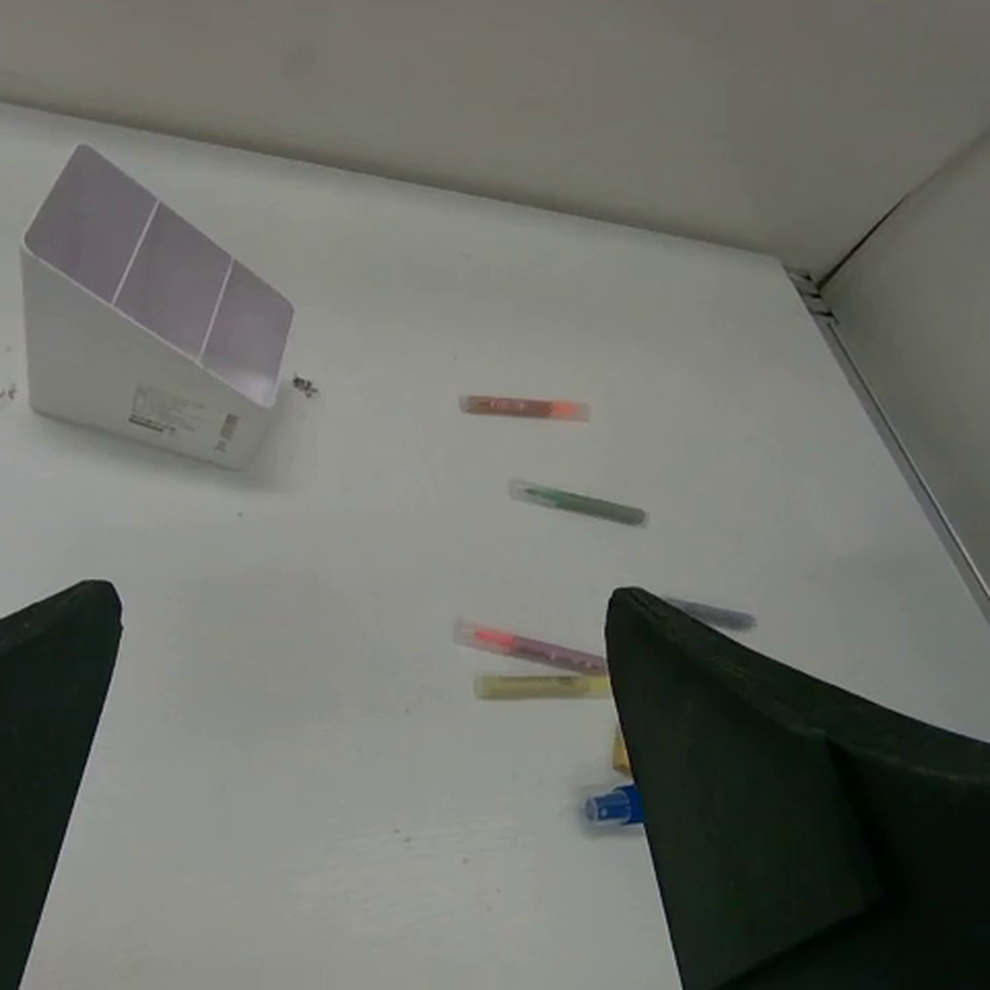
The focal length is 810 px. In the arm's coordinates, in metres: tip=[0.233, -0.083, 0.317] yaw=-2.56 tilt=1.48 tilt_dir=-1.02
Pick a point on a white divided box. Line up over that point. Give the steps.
White divided box: pixel (155, 339)
Spot straight below the gripper: (156, 873)
Error right in the picture ≈ -0.053 m
Error up in the picture ≈ 0.245 m
Picture right, in the arm's axes = (cos(yaw), sin(yaw)) = (cos(-2.56), sin(-2.56)) = (-0.836, -0.549)
Picture up, in the arm's axes = (-sin(yaw), cos(yaw)) = (0.549, -0.836)
Move = error right · picture right + error up · picture up = -0.053 · (-0.836, -0.549) + 0.245 · (0.549, -0.836) = (0.179, -0.176) m
New position = tip + move = (0.233, -0.083) + (0.179, -0.176) = (0.412, -0.259) m
Distance to move = √(0.179² + (-0.176)²) = 0.251 m
Lined up before moving (within 0.02 m)? 0.251 ≥ 0.02, so no
